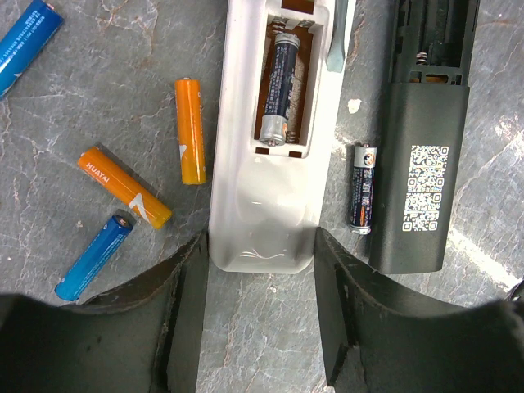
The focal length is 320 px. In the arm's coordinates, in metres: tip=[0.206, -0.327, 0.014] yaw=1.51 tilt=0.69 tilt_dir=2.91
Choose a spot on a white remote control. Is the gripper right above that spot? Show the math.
White remote control: pixel (262, 222)
Where the gripper would land: (262, 239)
Error right in the picture ≈ -0.001 m
Error up in the picture ≈ 0.011 m
Picture right, in the arm's axes = (cos(yaw), sin(yaw)) = (cos(1.51), sin(1.51)) = (0.061, 0.998)
Picture up, in the arm's axes = (-sin(yaw), cos(yaw)) = (-0.998, 0.061)
Move = error right × picture right + error up × picture up = -0.001 × (0.061, 0.998) + 0.011 × (-0.998, 0.061) = (-0.011, 0.000) m
New position = tip + move = (0.206, -0.327) + (-0.011, 0.000) = (0.195, -0.327) m
Length of the move = √((-0.011)² + 0.000²) = 0.011 m
Lined up (within 0.02 m)? 0.011 < 0.02, so yes
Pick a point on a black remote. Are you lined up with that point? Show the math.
Black remote: pixel (425, 164)
Where the gripper would land: (262, 239)
Error right in the picture ≈ 0.074 m
Error up in the picture ≈ 0.035 m
Picture right, in the arm's axes = (cos(yaw), sin(yaw)) = (cos(1.51), sin(1.51)) = (0.061, 0.998)
Picture up, in the arm's axes = (-sin(yaw), cos(yaw)) = (-0.998, 0.061)
Move = error right × picture right + error up × picture up = 0.074 × (0.061, 0.998) + 0.035 × (-0.998, 0.061) = (-0.030, 0.076) m
New position = tip + move = (0.206, -0.327) + (-0.030, 0.076) = (0.176, -0.251) m
Length of the move = √((-0.030)² + 0.076²) = 0.082 m
Lined up (within 0.02 m)? 0.082 ≥ 0.02, so no
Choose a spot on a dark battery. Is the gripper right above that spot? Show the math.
Dark battery: pixel (363, 188)
Where the gripper would land: (262, 239)
Error right in the picture ≈ 0.048 m
Error up in the picture ≈ 0.023 m
Picture right, in the arm's axes = (cos(yaw), sin(yaw)) = (cos(1.51), sin(1.51)) = (0.061, 0.998)
Picture up, in the arm's axes = (-sin(yaw), cos(yaw)) = (-0.998, 0.061)
Move = error right × picture right + error up × picture up = 0.048 × (0.061, 0.998) + 0.023 × (-0.998, 0.061) = (-0.020, 0.049) m
New position = tip + move = (0.206, -0.327) + (-0.020, 0.049) = (0.186, -0.278) m
Length of the move = √((-0.020)² + 0.049²) = 0.053 m
Lined up (within 0.02 m)? 0.053 ≥ 0.02, so no
